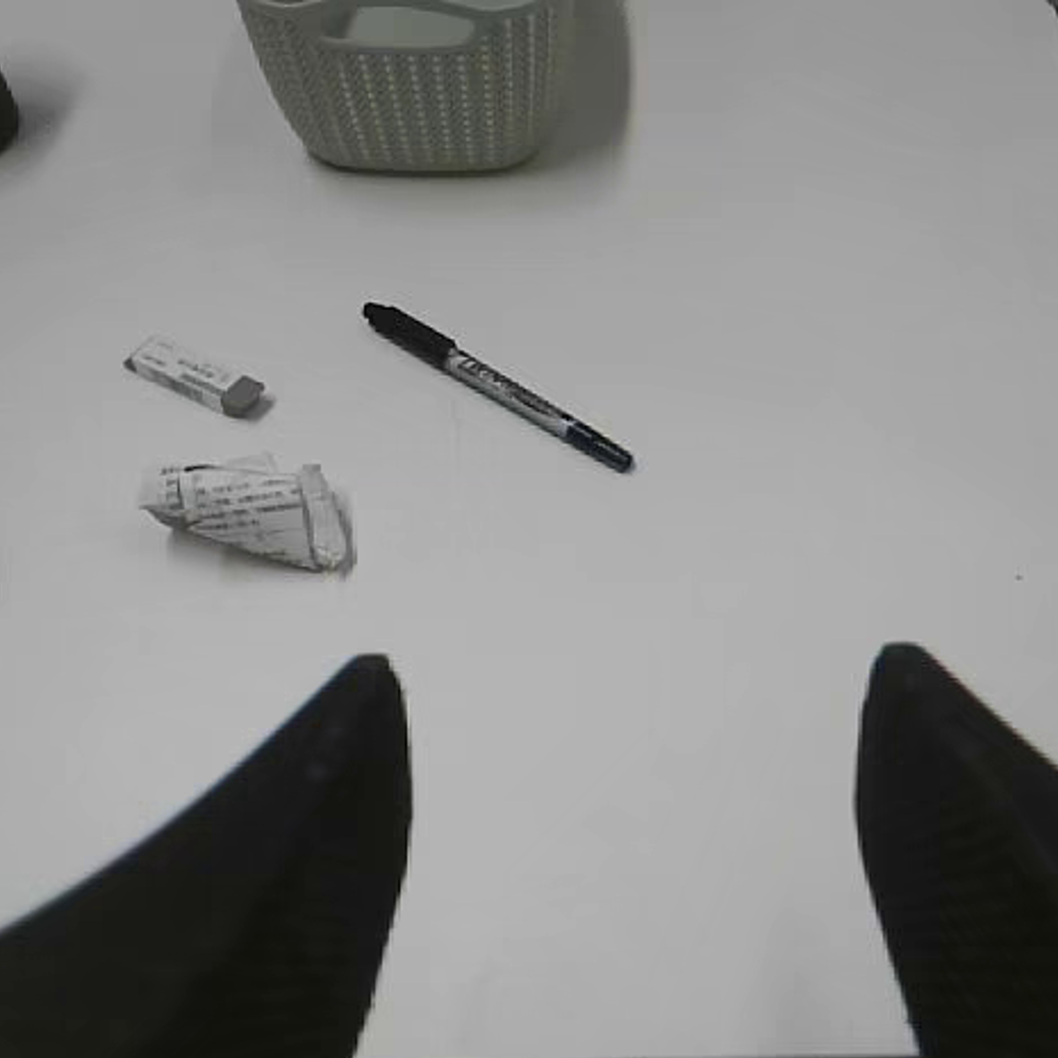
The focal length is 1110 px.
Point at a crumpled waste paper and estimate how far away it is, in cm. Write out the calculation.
Location: (251, 508)
Opposite edges: (243, 553), (257, 459)
Size in pixels = √((257 - 243)² + (553 - 459)²) = 95 px
True size ≈ 3.4 cm
Depth = focal length × true size / size in pixels = 1110 × 3.4 / 95 = 39.7 cm
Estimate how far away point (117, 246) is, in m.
0.505
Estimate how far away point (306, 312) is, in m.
0.484
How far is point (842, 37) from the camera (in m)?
0.628
